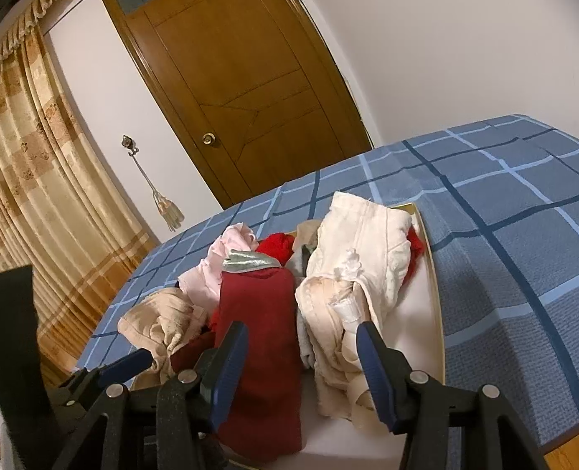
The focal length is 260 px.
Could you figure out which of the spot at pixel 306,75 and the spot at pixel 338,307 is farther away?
spot at pixel 306,75

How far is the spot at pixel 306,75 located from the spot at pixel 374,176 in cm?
103.2

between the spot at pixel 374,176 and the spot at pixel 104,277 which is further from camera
spot at pixel 104,277

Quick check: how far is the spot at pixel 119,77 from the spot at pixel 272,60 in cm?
81.6

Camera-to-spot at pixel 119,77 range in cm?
94.0

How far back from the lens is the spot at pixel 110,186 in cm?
110.2

